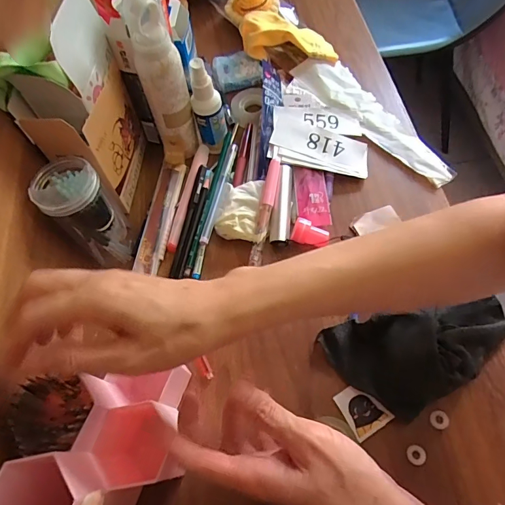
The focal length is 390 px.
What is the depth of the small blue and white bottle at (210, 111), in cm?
43.4
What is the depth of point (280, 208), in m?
0.409
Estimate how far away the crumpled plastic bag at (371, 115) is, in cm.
47.9
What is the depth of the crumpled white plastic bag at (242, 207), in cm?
42.2
